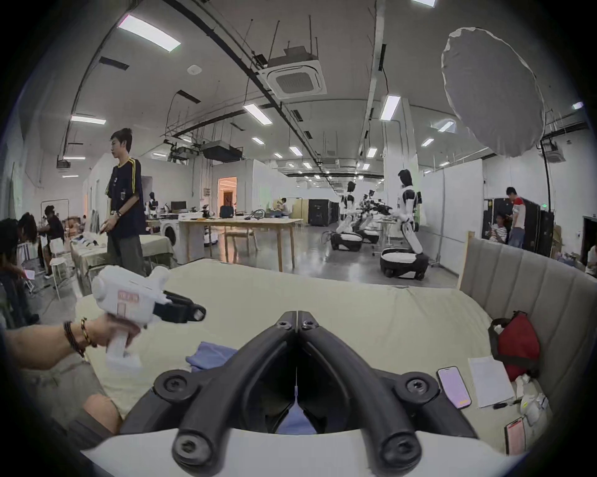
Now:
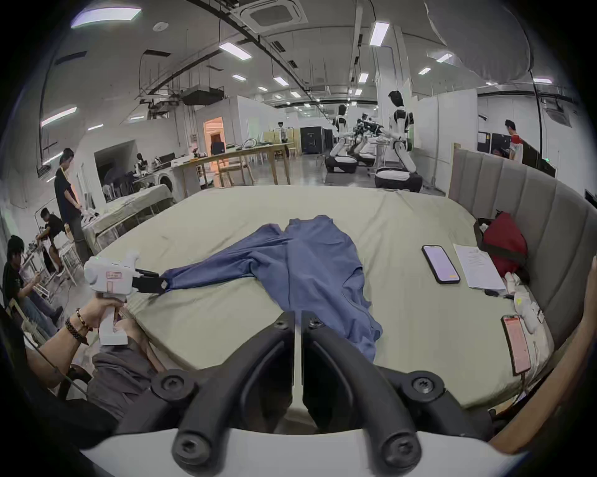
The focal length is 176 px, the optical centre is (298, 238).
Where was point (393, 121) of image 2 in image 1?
[401, 202]
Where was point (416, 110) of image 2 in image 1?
[422, 185]
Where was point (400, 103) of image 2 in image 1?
[409, 183]
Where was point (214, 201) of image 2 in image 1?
[212, 281]
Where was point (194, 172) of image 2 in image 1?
[199, 229]
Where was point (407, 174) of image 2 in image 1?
[413, 256]
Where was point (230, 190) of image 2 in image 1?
[232, 268]
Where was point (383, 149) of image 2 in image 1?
[388, 226]
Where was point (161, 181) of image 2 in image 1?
[166, 231]
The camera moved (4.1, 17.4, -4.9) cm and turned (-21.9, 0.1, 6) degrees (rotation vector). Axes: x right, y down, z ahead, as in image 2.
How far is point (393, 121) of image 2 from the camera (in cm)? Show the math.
Match in image 1: (401, 202)
Lens distortion: too large to triangulate
Depth ~ 184.8 cm
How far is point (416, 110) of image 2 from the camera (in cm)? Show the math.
Match in image 1: (422, 185)
Lens distortion: too large to triangulate
Depth ~ 251.6 cm
